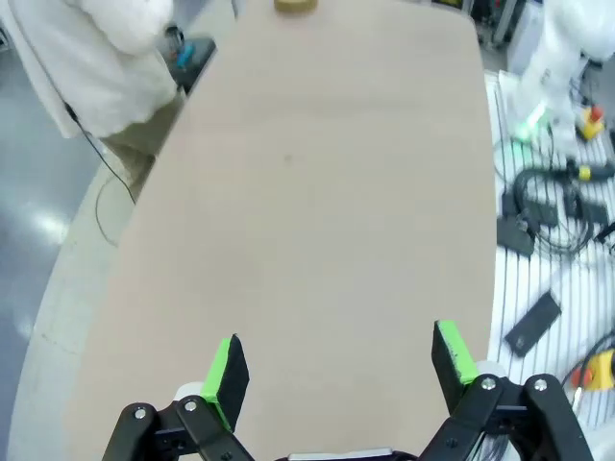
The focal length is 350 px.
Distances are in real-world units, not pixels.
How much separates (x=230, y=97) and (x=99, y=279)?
126.8 cm

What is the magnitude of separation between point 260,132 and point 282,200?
5.75 inches

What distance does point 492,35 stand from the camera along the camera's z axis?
1917 mm

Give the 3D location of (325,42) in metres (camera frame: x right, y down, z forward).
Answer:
(0.044, -0.423, 0.687)

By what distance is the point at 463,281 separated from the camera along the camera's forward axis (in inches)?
18.73

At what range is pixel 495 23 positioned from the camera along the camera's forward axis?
1852 mm

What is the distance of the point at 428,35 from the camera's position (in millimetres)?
691

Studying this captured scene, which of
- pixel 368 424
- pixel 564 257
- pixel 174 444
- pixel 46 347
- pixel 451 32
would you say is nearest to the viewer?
pixel 174 444

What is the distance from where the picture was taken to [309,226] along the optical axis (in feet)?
1.716

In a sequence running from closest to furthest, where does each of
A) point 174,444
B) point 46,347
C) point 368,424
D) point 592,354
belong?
point 174,444
point 368,424
point 592,354
point 46,347

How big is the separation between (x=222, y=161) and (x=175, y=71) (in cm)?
116.0

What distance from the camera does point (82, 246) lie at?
153.9 centimetres

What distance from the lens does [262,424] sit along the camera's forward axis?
415 millimetres

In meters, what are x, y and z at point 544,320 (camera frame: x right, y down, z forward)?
(0.473, 0.169, 0.562)

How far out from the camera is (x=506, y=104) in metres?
0.778

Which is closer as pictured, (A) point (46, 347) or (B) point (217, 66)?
(B) point (217, 66)

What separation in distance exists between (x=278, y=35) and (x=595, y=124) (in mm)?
885

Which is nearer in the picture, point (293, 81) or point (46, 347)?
point (293, 81)

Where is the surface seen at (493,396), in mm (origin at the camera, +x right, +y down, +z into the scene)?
(54, 46, 82)

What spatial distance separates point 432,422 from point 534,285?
395mm

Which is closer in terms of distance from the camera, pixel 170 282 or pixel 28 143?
pixel 170 282

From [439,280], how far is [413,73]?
0.430 meters

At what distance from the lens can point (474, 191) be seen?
1.743 feet
